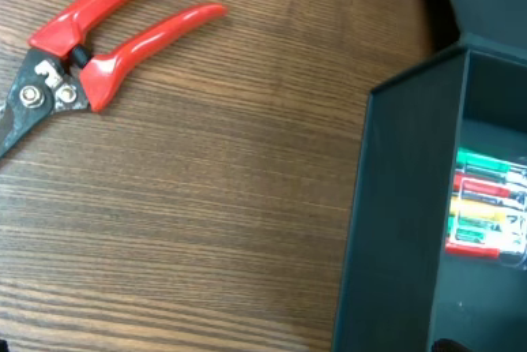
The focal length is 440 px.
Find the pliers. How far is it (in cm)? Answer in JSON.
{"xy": [51, 92], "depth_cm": 23.1}
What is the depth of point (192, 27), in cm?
24.8
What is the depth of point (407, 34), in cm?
29.0
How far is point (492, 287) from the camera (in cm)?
29.7
